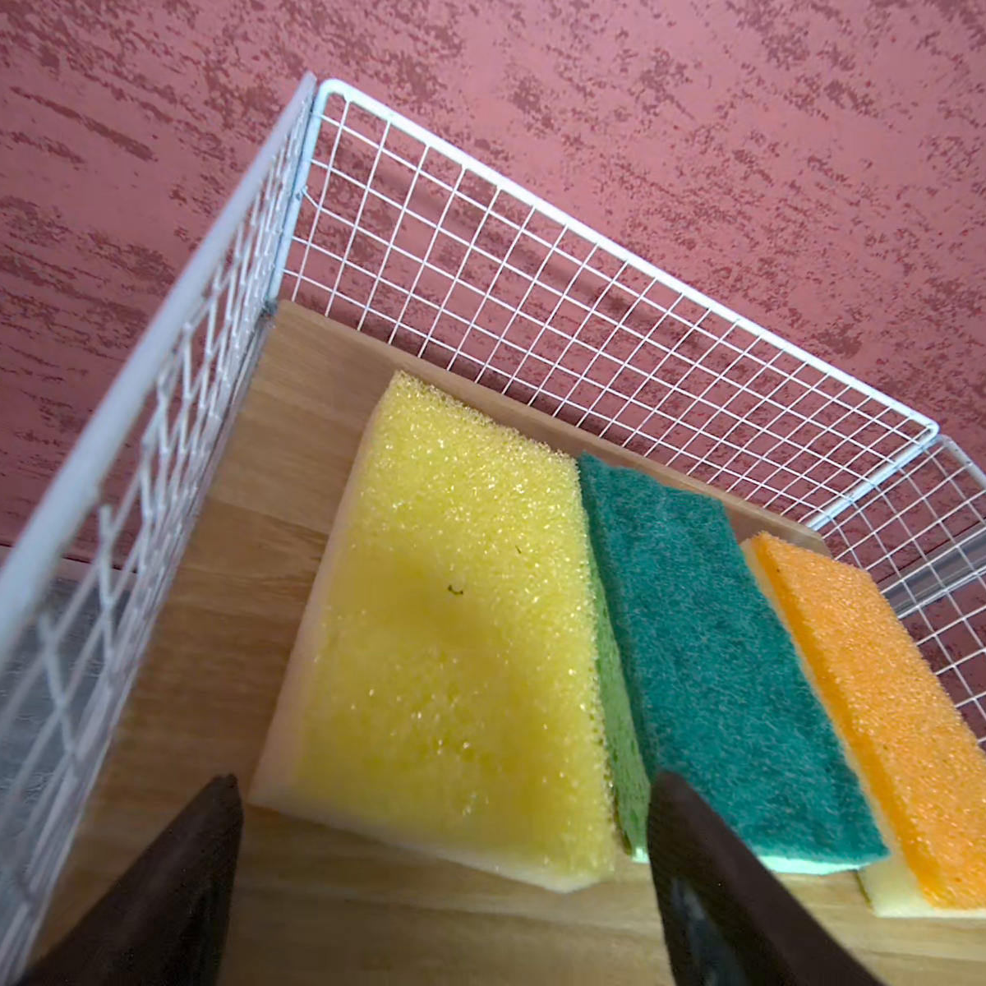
which object is closer to the fingertips, the orange sponge at <882, 709> or the green sponge at <710, 650>? just the name please. Answer in JSON.
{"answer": "green sponge"}
The orange sponge at <882, 709> stays put; to reach it, must the yellow sponge at <429, 616> move farther from the camera or closer to it? Answer in JSON.
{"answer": "farther"}
Given the yellow sponge at <429, 616>, is the orange sponge at <882, 709> left or right of it in the image? Answer in JSON.
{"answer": "right"}
